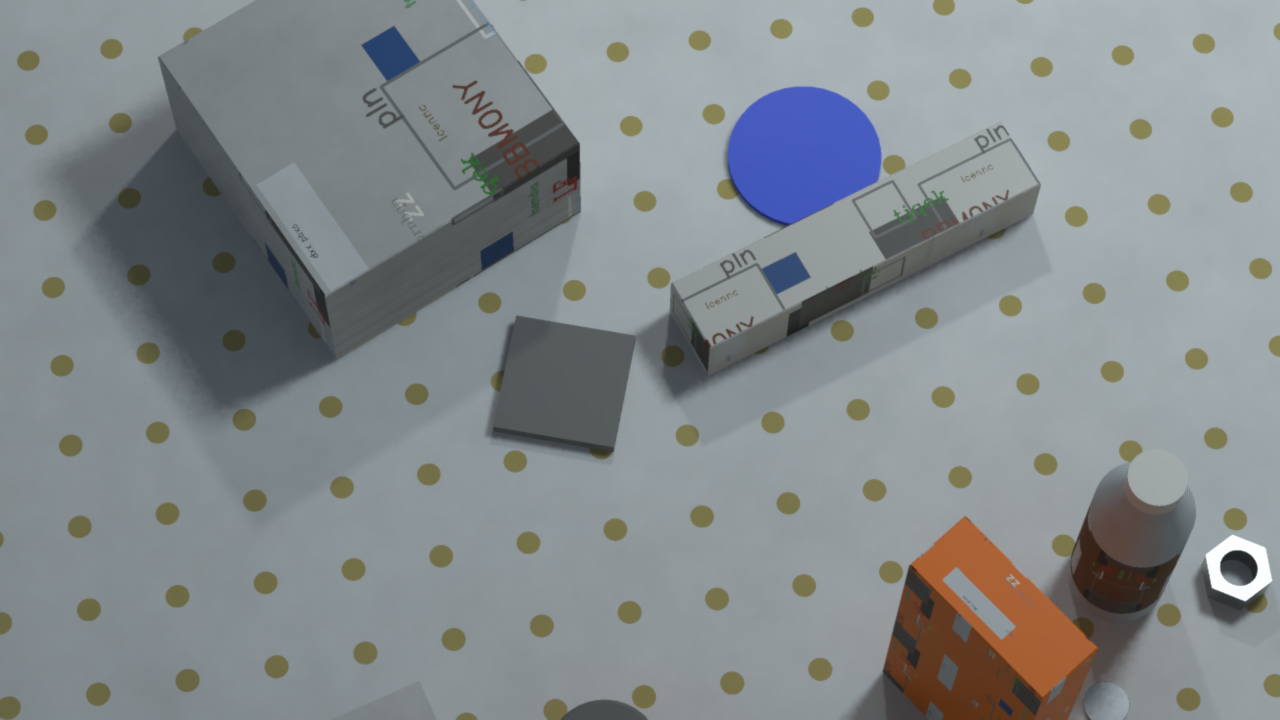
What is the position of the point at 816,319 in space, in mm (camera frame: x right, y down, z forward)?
(97, -22, 1924)

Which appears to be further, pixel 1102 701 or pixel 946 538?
pixel 1102 701

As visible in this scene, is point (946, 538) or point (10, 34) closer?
point (946, 538)

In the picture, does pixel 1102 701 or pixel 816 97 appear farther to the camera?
pixel 816 97

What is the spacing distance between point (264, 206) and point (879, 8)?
0.387 metres

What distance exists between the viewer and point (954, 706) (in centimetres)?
178.8

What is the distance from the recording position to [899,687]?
6.054 feet

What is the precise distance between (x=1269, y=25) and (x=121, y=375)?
681 millimetres

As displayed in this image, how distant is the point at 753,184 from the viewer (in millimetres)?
1955

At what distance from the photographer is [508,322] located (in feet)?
6.320

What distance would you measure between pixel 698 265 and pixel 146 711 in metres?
0.390

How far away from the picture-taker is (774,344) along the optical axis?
1.923m

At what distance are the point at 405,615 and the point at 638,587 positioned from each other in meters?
0.125

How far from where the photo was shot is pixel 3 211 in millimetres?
1949

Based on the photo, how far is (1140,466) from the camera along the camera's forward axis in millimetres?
1735

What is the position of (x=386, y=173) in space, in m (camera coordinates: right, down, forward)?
(-0.135, -0.099, 1.861)

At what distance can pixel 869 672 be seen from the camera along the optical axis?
1.852 m
